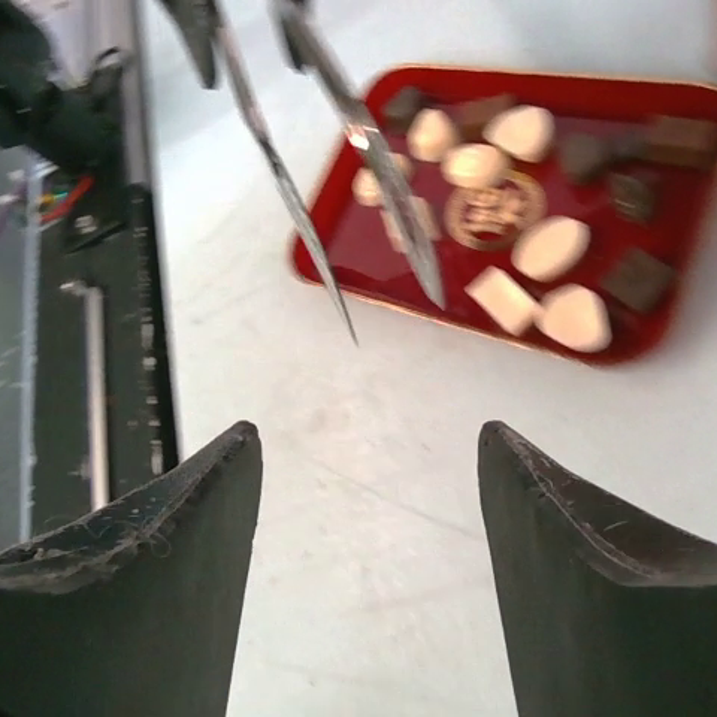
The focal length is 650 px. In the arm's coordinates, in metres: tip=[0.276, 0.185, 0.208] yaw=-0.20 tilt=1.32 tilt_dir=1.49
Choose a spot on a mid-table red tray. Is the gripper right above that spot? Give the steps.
Mid-table red tray: at (599, 105)
Going straight down, the gripper lands at: (541, 543)
Gap right in the image ~ 0.065 m
Gap up in the image ~ 0.245 m
Image right, in the arm's axes = (cos(yaw), sin(yaw)) = (cos(-0.20), sin(-0.20)) = (0.980, -0.199)
Image up, in the arm's axes = (-sin(yaw), cos(yaw)) = (0.199, 0.980)
Move = gap right * image right + gap up * image up = 0.065 * (0.980, -0.199) + 0.245 * (0.199, 0.980) = (0.112, 0.227) m
Target = tip + move = (0.276, 0.185) + (0.112, 0.227) = (0.388, 0.412) m
Distance to move = sqrt(0.112**2 + 0.227**2) = 0.253 m
Lined up (within 0.02 m)? 0.253 >= 0.02, so no
